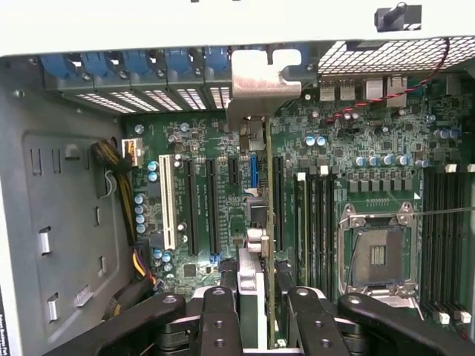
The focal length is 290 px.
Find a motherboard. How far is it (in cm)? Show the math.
Position in the image: (352, 185)
Edge pixels: (134, 193), (468, 201)
Apparent size = √((468 − 134)² + (201 − 193)²) = 334 px
True size ≈ 31.7 cm
Depth = focal length × true size / apparent size = 290 × 31.7 / 334 = 27.5 cm
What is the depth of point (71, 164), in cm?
18.5
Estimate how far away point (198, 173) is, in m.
0.271
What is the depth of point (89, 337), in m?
0.078
